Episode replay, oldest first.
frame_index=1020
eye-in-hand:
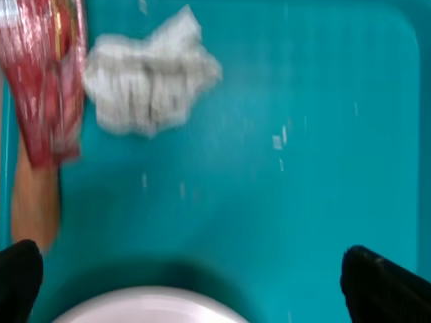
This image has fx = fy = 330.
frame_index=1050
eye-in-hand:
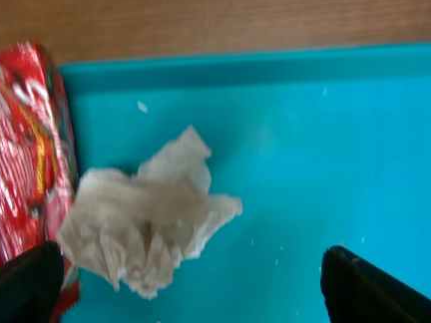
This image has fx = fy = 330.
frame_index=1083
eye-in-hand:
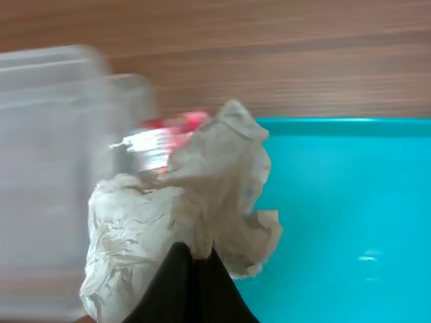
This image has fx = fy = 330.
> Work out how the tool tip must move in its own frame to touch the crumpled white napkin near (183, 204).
It needs 0.3 cm left, 0.1 cm up and 2.5 cm forward.
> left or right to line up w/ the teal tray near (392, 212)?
Right, as far as I can tell.
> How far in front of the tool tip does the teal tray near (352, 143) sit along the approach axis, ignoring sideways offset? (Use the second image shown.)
8.8 cm more.
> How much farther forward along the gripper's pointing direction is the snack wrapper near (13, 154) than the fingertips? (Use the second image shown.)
About 7.0 cm.
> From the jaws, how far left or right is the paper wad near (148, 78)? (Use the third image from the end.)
About 2.3 cm left, I think.
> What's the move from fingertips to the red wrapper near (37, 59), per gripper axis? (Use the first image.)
Estimate: 9.2 cm left, 3.3 cm up and 12.4 cm forward.
